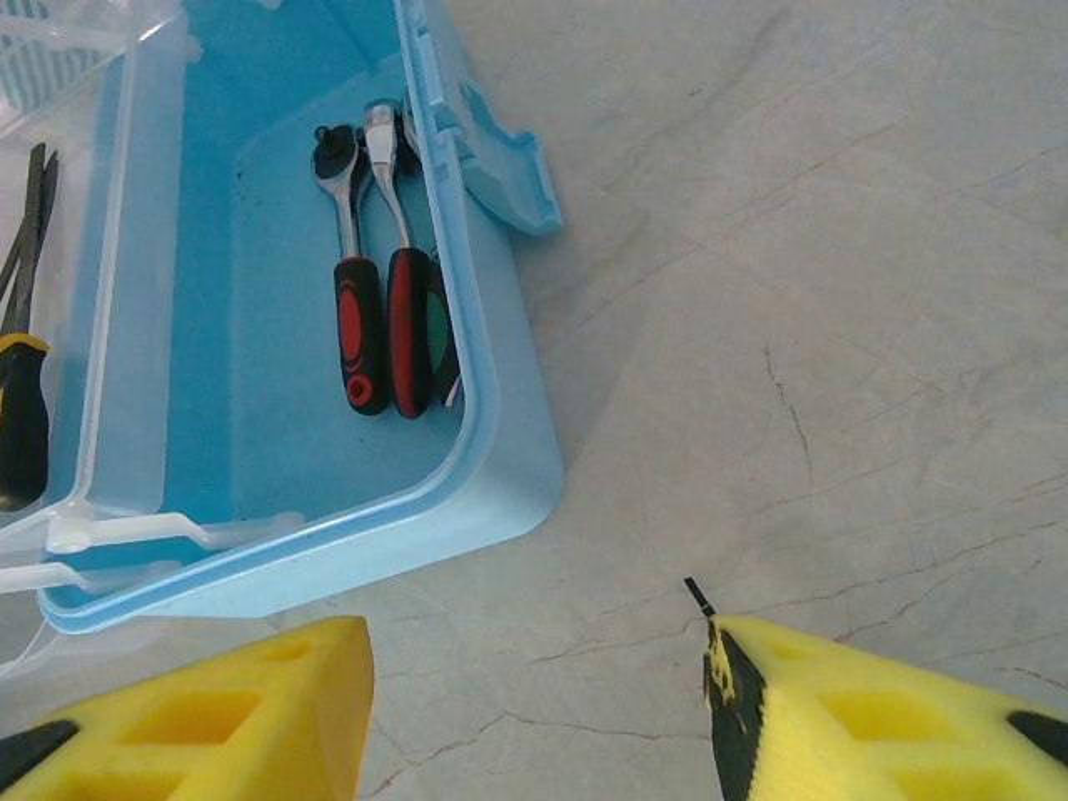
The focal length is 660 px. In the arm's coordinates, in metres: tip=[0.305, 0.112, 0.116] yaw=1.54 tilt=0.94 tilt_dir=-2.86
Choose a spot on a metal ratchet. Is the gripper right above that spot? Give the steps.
Metal ratchet: at (356, 326)
Going straight down, the gripper lands at: (681, 670)
Offset right in the picture ≈ -0.106 m
Offset up in the picture ≈ 0.122 m
Picture right, in the arm's axes = (cos(yaw), sin(yaw)) = (cos(1.54), sin(1.54)) = (0.031, 1.000)
Picture up, in the arm's axes = (-sin(yaw), cos(yaw)) = (-1.000, 0.031)
Move = offset right × picture right + offset up × picture up = -0.106 × (0.031, 1.000) + 0.122 × (-1.000, 0.031) = (-0.125, -0.102) m
Goal = tip + move = (0.305, 0.112) + (-0.125, -0.102) = (0.180, 0.010) m
Length of the move = √((-0.125)² + (-0.102)²) = 0.161 m
Lined up (within 0.02 m)? 0.161 ≥ 0.02, so no
